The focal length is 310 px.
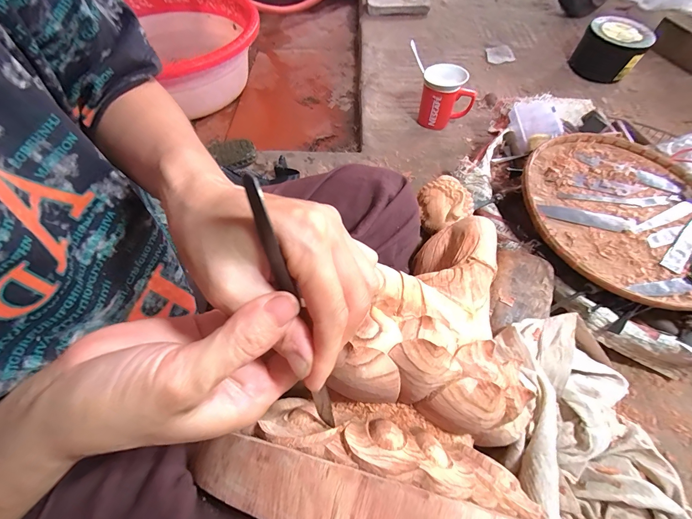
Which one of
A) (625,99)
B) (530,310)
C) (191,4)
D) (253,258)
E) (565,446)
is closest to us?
(253,258)

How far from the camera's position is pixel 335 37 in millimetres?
1071

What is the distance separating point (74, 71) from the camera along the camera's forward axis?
0.709ft

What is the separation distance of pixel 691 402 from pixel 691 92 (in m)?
0.844

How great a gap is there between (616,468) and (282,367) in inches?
13.60

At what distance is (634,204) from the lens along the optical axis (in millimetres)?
465

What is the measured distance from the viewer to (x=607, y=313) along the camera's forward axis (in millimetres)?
393

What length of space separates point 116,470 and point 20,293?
0.122m

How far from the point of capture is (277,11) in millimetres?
1129

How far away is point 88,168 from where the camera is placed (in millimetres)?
195

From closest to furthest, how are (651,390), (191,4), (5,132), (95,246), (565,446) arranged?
(5,132) < (95,246) < (565,446) < (651,390) < (191,4)

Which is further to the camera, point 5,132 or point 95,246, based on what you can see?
point 95,246

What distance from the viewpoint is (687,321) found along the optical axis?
40.4 centimetres

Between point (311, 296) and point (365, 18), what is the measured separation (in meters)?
1.194

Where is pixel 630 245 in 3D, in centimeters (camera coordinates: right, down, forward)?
(38.2, -1.9, 42.2)

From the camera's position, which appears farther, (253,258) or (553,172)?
(553,172)

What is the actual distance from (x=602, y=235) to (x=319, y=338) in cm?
46.8

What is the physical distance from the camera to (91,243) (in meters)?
0.204

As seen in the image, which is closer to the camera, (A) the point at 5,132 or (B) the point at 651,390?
(A) the point at 5,132

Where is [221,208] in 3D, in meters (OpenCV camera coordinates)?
(-0.055, -0.023, 0.139)

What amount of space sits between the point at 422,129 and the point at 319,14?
0.778 m

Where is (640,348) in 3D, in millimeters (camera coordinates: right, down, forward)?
(372, 113, 397)

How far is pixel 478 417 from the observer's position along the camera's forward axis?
196mm
